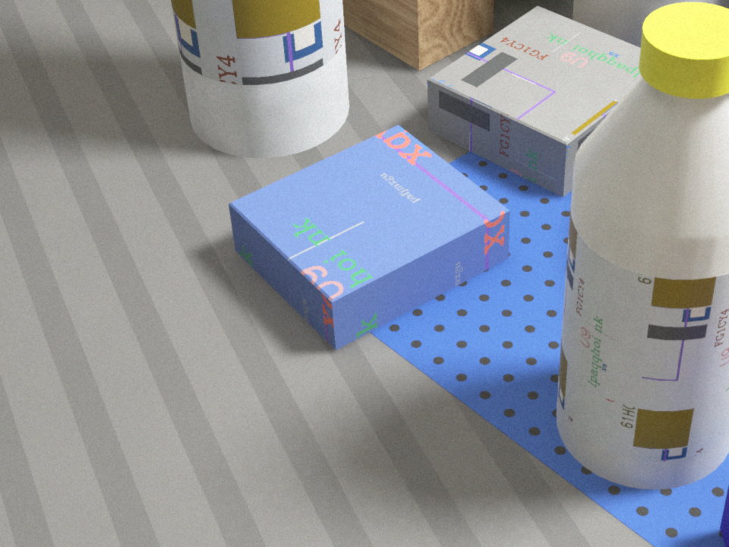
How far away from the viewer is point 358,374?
1.693 feet

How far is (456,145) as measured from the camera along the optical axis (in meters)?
0.621

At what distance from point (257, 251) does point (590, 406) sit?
0.529 feet

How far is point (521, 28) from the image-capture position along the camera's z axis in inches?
25.05

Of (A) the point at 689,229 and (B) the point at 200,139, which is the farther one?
(B) the point at 200,139

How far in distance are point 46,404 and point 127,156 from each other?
15.5 centimetres

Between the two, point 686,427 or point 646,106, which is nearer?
point 646,106

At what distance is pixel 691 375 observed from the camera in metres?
0.431

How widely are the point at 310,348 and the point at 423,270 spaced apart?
5.4cm

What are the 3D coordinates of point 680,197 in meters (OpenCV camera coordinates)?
(0.091, -0.022, 0.390)

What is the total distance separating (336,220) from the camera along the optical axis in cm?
54.2

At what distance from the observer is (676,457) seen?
0.457m

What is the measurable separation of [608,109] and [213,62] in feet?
0.565

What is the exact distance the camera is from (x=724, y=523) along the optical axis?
0.447m

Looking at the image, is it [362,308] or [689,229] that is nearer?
[689,229]

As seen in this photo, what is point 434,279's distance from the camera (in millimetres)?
538

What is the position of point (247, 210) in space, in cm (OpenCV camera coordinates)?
(-4.7, -2.6, 55.0)
